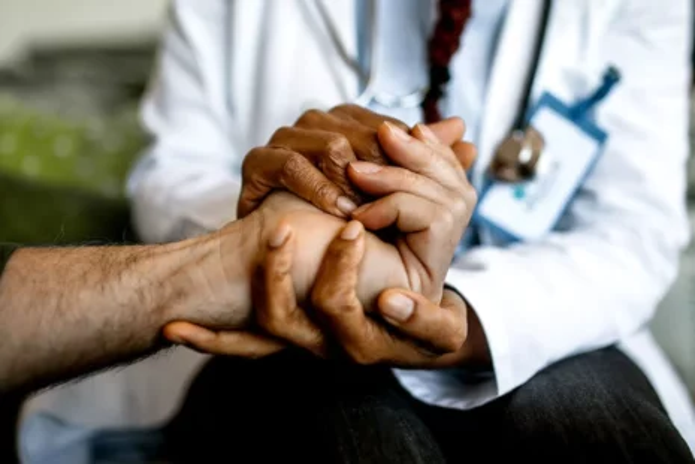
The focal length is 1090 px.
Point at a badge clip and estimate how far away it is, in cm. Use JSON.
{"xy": [595, 95], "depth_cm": 72.0}
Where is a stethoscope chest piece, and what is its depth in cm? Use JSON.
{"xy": [517, 156], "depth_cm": 71.6}
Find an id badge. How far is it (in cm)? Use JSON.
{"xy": [550, 175], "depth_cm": 73.2}
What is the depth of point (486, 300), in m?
0.63
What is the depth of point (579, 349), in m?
0.66
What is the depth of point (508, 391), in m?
0.64
